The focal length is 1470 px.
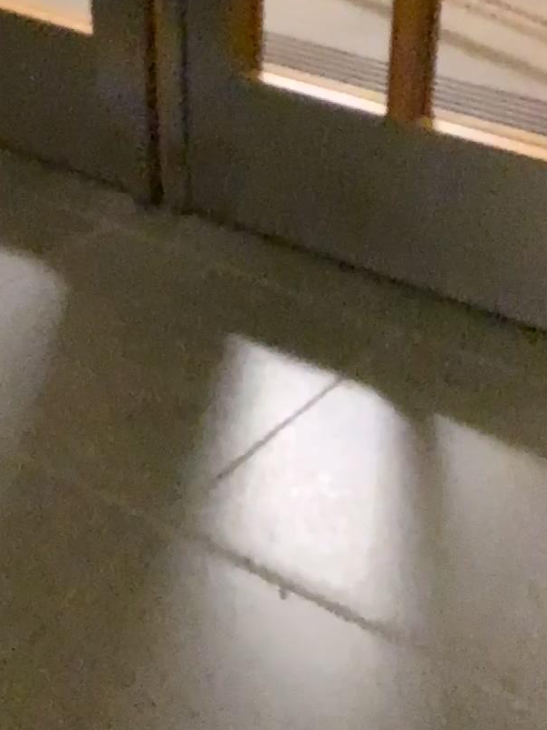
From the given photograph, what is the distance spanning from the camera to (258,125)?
278cm

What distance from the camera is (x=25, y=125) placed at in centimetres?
314

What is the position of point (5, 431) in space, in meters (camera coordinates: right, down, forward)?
(-0.43, 0.11, 2.34)

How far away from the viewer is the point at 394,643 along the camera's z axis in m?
1.94

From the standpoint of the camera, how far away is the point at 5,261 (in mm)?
2804

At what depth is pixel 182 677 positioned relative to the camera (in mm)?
1885

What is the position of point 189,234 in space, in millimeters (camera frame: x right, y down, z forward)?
(-166, -258, 2899)

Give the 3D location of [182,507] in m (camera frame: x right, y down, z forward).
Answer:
(-0.14, 0.21, 2.18)

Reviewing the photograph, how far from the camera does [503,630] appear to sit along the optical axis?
1968 millimetres

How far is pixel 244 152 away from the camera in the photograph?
283cm

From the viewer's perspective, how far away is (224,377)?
8.09ft

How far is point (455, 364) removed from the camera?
2.51 m
